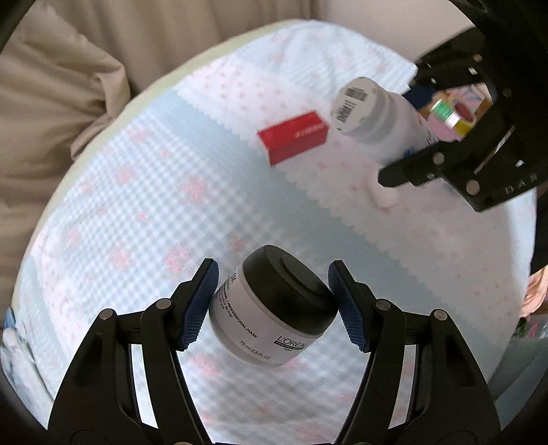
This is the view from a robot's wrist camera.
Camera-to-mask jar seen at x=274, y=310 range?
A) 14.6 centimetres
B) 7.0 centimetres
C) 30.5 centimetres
B
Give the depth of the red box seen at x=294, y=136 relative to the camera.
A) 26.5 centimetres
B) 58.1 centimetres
A
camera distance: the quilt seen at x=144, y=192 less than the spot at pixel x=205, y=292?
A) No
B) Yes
A
